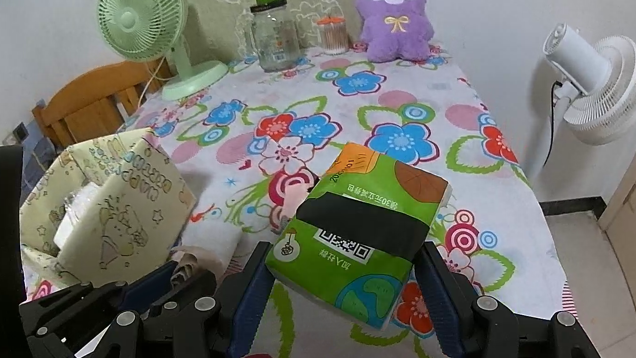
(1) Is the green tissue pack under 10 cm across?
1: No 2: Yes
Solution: 2
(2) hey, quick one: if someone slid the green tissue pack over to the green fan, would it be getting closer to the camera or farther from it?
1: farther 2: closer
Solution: 1
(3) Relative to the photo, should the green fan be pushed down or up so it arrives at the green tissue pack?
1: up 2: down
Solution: 2
